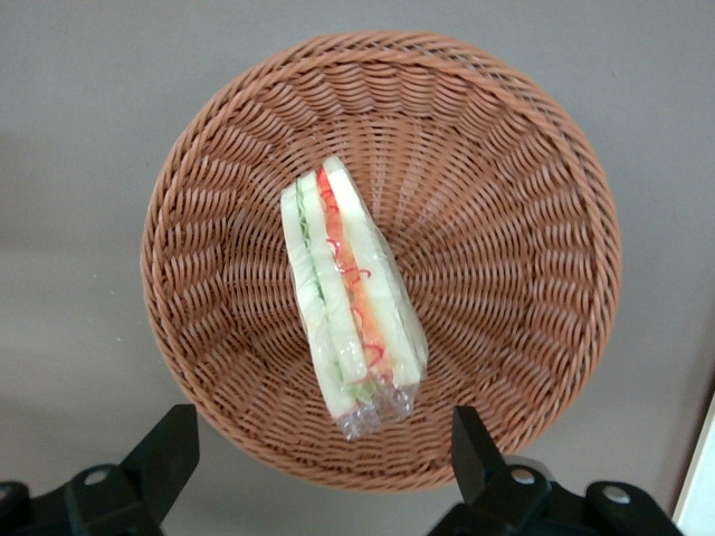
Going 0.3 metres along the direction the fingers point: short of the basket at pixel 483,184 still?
no
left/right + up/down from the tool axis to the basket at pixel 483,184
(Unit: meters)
right 0.095 metres, then up 0.090 metres
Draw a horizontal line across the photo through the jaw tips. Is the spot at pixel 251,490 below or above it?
below
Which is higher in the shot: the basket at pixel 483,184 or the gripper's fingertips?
the basket at pixel 483,184
